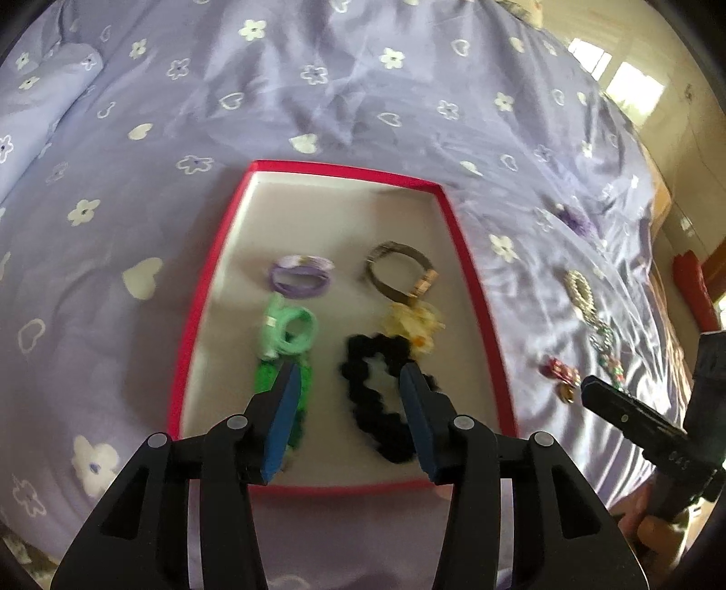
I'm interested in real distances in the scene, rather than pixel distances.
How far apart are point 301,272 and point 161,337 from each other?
0.377ft

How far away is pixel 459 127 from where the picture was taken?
406 mm

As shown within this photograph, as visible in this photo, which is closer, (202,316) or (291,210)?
(202,316)

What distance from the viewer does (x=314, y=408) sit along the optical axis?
16.4cm

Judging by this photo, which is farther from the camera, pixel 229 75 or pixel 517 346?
pixel 229 75

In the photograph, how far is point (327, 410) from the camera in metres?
0.165

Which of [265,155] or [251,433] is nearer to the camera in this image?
[251,433]

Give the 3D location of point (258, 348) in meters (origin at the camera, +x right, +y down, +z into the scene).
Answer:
(-0.062, 0.034, 0.181)

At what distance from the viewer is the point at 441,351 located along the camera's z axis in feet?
0.670

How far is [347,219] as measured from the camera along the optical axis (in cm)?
26.5

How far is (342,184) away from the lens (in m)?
0.286

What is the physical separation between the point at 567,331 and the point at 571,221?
0.260 meters

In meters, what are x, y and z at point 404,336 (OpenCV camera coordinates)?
(0.035, 0.025, 0.181)

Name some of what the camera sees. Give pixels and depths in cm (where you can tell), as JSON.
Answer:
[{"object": "red-rimmed box", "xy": [468, 263], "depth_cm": 23.2}, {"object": "watch", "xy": [402, 272], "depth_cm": 24.1}, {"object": "purple hair tie", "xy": [300, 277]}, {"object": "black scrunchie", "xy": [381, 395], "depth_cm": 16.3}, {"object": "green braided hair tie", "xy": [286, 336]}]

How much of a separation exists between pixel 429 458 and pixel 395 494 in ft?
0.304

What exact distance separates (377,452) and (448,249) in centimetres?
19.4

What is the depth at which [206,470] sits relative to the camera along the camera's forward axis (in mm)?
55

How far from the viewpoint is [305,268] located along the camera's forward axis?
0.209 metres
